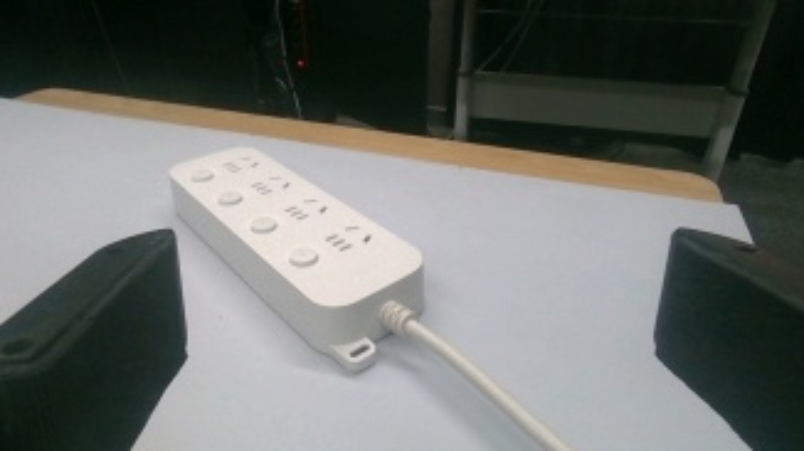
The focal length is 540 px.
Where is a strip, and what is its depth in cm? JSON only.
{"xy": [294, 245], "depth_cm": 28.9}
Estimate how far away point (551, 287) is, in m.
0.304
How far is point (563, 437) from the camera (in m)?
0.217
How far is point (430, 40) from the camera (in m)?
2.010
